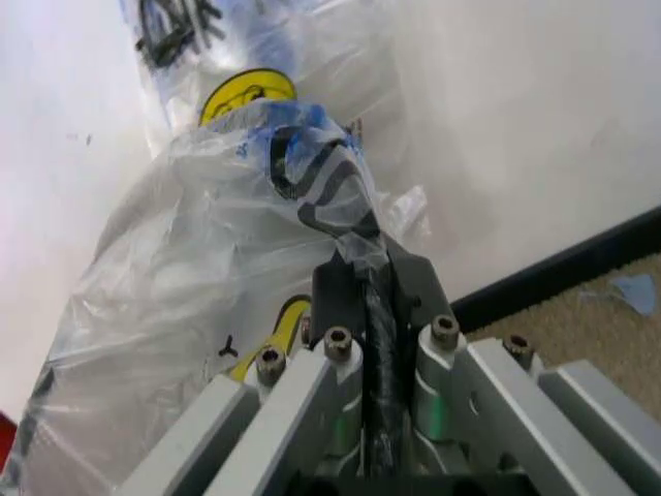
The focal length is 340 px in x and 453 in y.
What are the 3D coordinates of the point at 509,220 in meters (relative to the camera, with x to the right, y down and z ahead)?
(0.239, -0.030, 0.436)

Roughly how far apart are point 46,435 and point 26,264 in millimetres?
481

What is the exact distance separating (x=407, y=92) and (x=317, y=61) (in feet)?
0.361

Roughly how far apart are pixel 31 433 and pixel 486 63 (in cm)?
44.2

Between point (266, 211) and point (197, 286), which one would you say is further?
point (197, 286)

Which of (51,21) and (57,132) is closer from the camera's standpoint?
(51,21)

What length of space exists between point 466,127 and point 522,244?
154mm

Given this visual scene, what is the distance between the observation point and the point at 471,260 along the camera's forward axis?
1.522 feet

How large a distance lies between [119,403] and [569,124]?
0.473 m

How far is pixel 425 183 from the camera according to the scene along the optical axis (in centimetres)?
42.1

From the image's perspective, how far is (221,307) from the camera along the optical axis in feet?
0.496

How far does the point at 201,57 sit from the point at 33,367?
610 millimetres

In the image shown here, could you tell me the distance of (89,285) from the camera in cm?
18.3

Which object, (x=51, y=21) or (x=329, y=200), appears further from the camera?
(x=51, y=21)

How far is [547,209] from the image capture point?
0.426 metres

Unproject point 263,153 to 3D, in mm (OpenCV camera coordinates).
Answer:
(-24, -28, 127)

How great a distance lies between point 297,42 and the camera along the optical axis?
32.2cm

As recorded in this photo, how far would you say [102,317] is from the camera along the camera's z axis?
0.178m

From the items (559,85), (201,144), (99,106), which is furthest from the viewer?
(99,106)

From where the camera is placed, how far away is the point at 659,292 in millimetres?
407

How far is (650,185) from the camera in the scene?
40.6cm

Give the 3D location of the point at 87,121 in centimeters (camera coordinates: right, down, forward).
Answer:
(-30.5, -12.5, 42.4)

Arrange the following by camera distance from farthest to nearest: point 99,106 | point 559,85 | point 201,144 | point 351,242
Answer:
point 99,106 > point 559,85 > point 201,144 > point 351,242
